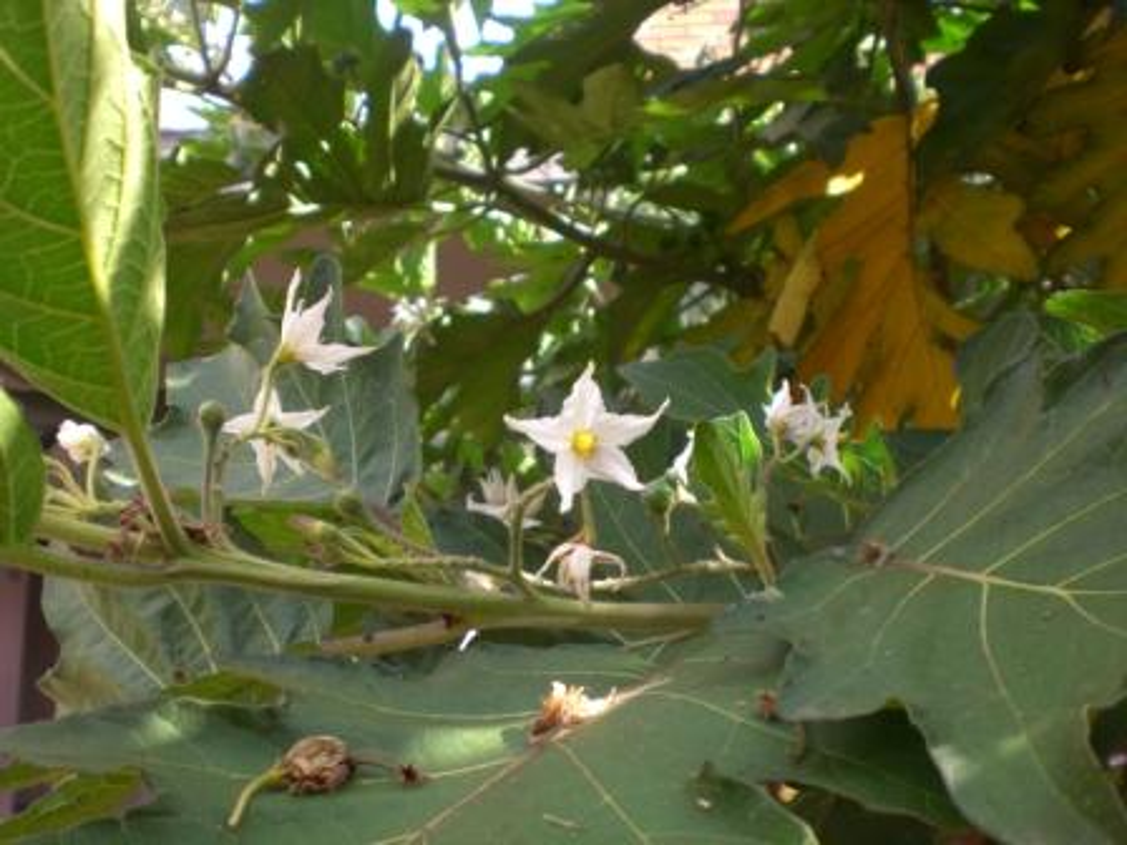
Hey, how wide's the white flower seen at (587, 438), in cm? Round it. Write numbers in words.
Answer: three centimetres
